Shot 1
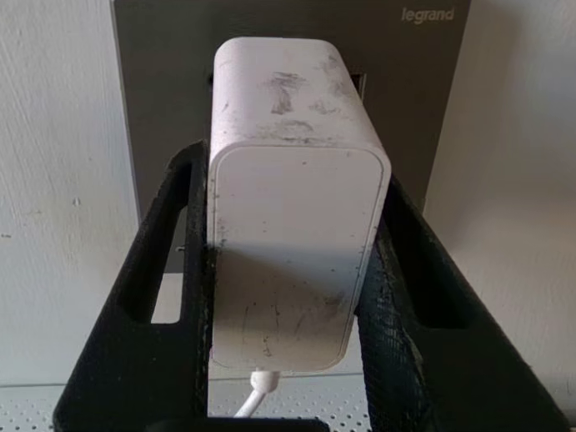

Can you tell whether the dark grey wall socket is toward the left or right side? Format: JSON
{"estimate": "right"}
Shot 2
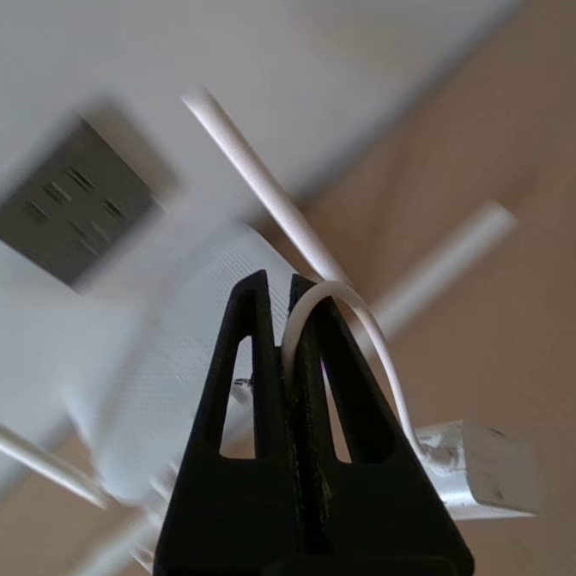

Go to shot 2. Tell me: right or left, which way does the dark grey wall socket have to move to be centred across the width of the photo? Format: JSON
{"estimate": "right"}
